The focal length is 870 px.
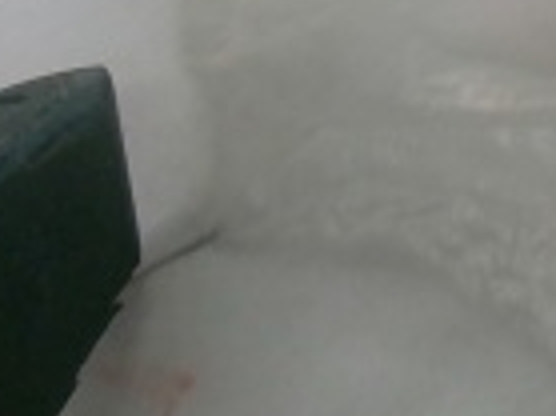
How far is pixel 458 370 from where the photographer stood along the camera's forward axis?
99 millimetres

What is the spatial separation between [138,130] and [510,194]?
0.047 meters

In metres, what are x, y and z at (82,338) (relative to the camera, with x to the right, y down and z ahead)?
(-0.018, 0.012, 0.090)

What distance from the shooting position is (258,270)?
10.5 centimetres

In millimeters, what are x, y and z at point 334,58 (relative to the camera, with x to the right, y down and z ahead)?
(8, -20, 115)

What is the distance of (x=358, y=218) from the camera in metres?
0.107

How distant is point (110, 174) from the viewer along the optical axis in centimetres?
9.0

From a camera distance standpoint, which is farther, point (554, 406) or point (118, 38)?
point (118, 38)

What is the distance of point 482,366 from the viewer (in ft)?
0.325

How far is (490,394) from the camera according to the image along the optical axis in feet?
0.321

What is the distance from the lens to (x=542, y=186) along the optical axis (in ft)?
0.352

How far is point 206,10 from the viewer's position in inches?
4.65

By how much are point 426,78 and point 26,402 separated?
0.205ft

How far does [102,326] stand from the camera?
0.096 m

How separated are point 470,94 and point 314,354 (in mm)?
40

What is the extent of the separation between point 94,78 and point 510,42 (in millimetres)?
56

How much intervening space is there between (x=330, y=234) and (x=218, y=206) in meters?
0.014

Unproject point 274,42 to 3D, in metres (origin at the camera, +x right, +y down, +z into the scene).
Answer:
(0.000, -0.022, 0.116)
